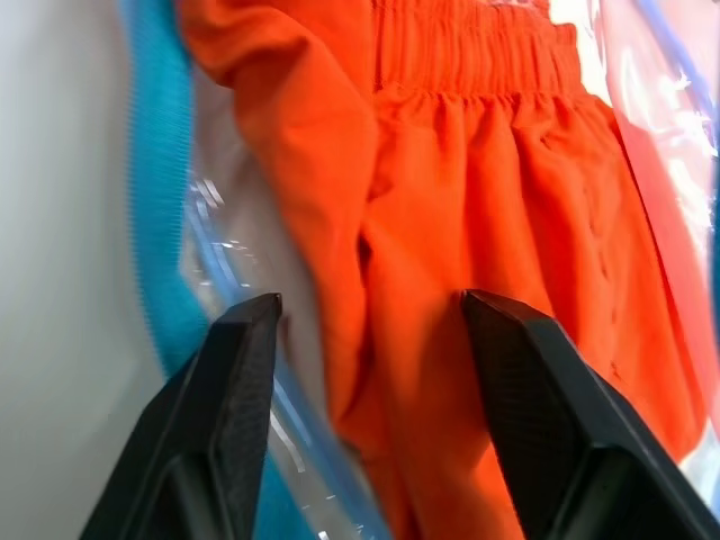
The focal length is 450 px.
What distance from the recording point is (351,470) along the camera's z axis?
0.096m

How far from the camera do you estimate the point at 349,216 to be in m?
0.091

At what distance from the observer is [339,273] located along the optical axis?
90 mm

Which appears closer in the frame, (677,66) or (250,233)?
(250,233)

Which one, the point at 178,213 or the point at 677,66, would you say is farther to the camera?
the point at 677,66

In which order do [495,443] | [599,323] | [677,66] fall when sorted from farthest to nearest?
[677,66] → [599,323] → [495,443]

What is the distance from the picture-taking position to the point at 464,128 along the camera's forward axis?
0.115 meters

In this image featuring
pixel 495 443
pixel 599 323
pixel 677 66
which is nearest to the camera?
pixel 495 443

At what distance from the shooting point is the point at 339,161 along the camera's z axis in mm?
91

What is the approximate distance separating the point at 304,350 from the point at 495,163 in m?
0.067

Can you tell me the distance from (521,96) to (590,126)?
28 mm

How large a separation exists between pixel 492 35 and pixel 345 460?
11.7 centimetres

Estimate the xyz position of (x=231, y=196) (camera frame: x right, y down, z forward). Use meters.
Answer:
(-0.028, -0.017, 0.102)

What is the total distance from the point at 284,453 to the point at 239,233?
0.050 meters

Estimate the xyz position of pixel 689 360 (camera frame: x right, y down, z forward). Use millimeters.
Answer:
(104, 28, 136)

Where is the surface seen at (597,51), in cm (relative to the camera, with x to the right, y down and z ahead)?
(8.9, -8.0, 16.0)

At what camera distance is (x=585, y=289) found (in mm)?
112

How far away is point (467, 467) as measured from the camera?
0.285 ft

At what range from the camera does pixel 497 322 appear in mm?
82

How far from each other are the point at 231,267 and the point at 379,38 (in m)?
0.068

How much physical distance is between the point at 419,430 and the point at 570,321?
5.1cm

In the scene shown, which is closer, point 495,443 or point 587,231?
point 495,443

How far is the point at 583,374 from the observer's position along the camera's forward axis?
0.065 metres
